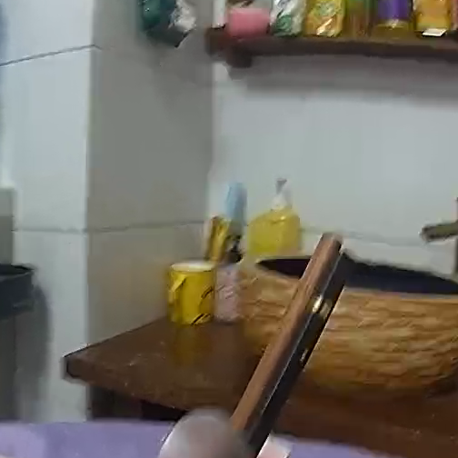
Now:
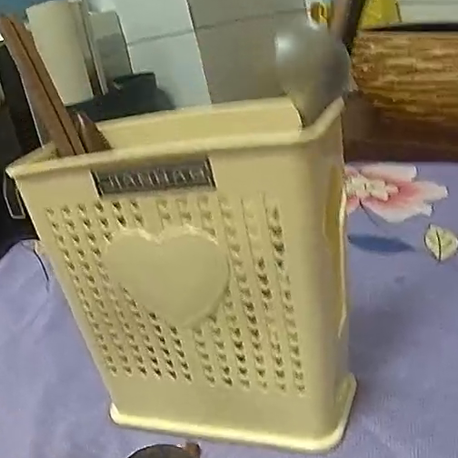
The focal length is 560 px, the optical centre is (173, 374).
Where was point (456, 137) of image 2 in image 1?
[336, 401]
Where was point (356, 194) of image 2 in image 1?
out of view
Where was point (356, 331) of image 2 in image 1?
out of view
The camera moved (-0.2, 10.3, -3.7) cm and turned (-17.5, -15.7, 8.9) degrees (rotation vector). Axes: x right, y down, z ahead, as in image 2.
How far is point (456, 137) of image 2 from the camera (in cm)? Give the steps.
Same point in image 1: (336, 401)
Lens distortion: too large to triangulate
Depth by eye ≈ 62.5 cm
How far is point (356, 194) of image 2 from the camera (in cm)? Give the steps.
Same point in image 1: out of view, so can't triangulate
Depth by eye ≈ 50.3 cm
